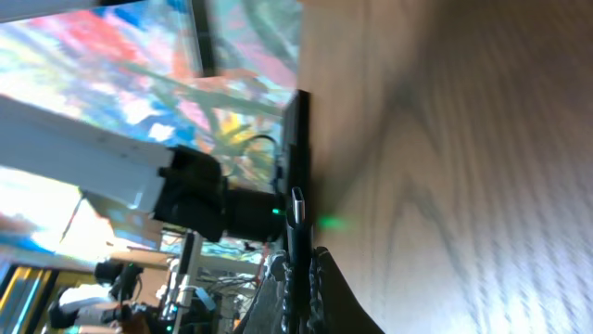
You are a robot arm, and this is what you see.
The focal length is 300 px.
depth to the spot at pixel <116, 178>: 29 cm
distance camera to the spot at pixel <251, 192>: 37 cm
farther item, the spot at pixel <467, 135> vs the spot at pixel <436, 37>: the spot at pixel <436, 37>
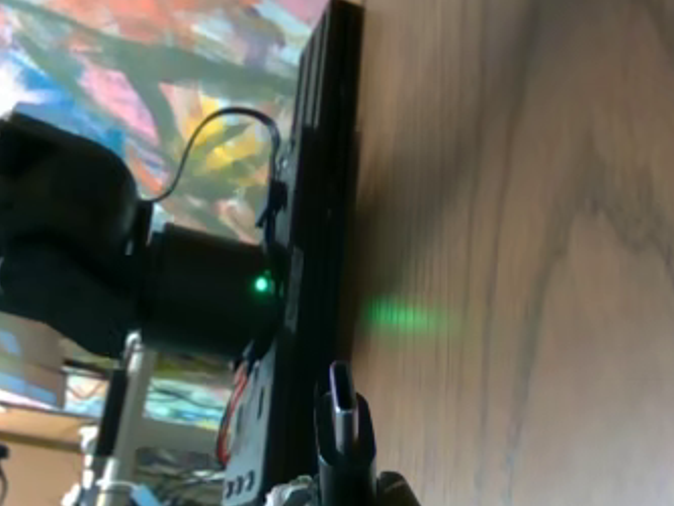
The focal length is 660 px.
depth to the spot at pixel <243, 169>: 124 cm
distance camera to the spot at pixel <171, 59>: 101 cm
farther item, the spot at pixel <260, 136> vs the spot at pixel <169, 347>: the spot at pixel <260, 136>
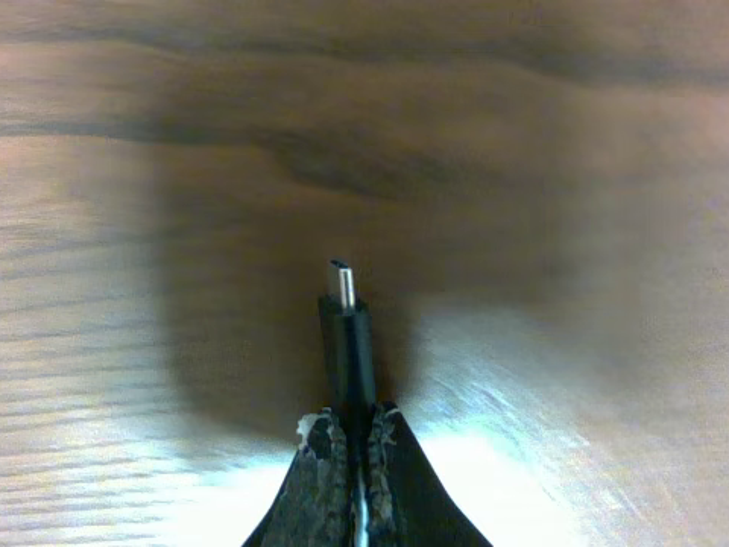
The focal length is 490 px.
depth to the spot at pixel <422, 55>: 8 cm
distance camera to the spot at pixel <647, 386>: 10 cm
